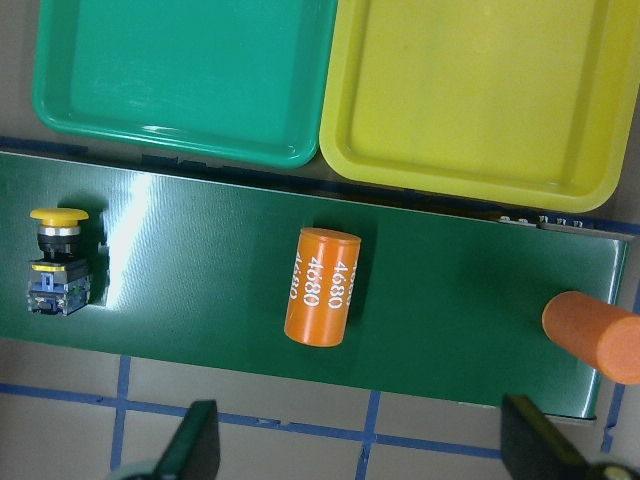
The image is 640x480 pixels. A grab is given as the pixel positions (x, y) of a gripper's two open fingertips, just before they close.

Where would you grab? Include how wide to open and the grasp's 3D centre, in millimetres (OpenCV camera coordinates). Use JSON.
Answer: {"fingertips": [[35, 257], [98, 260]], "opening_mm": 50, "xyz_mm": [-204, 17, 365]}

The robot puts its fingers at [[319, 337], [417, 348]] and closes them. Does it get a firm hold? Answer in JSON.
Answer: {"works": false, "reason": "finger_hits_object"}

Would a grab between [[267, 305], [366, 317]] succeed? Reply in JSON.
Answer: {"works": true}

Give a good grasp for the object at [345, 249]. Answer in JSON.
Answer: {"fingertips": [[279, 275], [364, 290]]}

